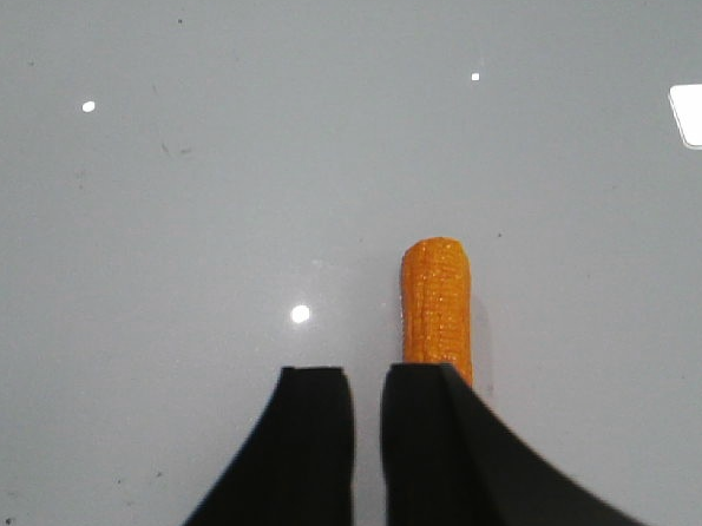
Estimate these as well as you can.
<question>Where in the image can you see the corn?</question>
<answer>column 439, row 298</answer>
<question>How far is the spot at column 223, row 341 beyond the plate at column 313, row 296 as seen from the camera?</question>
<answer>I can't find the plate in this picture.</answer>
